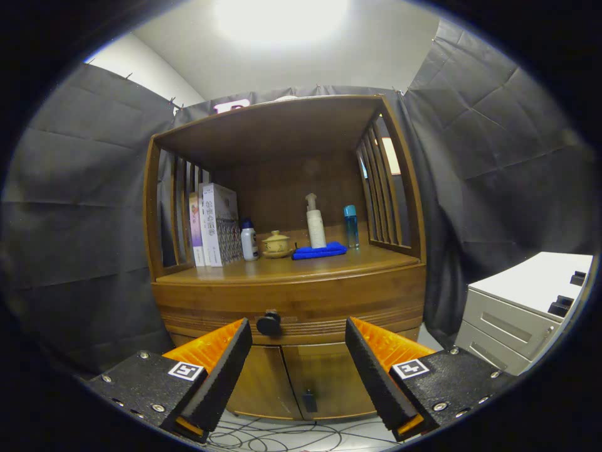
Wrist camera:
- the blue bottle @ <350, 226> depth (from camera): 57.5 centimeters
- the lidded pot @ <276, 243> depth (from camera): 55.7 centimeters
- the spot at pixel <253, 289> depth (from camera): 31.6 centimeters
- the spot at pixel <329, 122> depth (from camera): 44.3 centimeters
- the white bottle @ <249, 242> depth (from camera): 56.3 centimeters
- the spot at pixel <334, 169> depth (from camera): 69.8 centimeters
